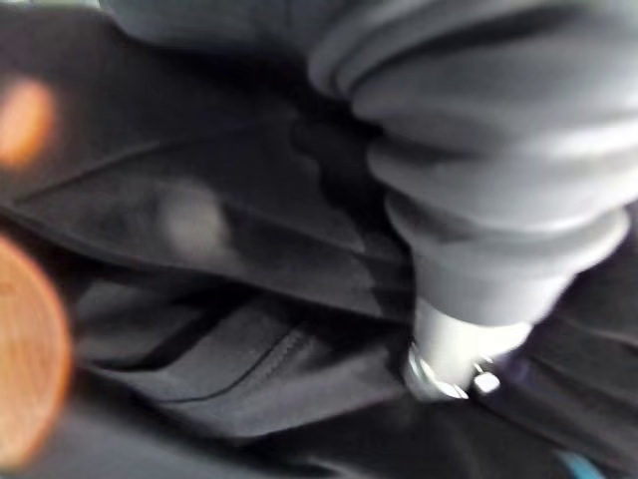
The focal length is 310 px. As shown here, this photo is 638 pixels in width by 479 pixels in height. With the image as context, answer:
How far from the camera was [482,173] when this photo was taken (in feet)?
0.254

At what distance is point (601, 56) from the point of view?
0.065 meters

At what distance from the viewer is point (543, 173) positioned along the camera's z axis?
2.79 inches

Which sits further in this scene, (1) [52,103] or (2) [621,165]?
(1) [52,103]

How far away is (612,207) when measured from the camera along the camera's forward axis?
0.073m

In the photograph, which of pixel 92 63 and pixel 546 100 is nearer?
pixel 546 100

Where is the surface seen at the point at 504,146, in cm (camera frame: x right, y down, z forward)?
(4.1, -2.5, 7.2)

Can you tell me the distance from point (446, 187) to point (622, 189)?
36mm

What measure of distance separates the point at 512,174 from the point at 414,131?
0.026 meters

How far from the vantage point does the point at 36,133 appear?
0.089m

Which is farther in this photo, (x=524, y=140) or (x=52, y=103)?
(x=52, y=103)

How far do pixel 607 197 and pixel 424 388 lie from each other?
0.064 metres

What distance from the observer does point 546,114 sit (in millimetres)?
64

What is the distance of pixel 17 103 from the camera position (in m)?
0.096

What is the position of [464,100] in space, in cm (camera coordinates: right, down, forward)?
(3.0, -3.4, 6.9)

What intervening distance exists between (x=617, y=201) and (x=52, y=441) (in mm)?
180

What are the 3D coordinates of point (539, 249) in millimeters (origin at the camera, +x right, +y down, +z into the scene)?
(53, -1, 79)

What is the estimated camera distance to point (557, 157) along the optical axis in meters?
0.068

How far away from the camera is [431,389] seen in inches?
3.42
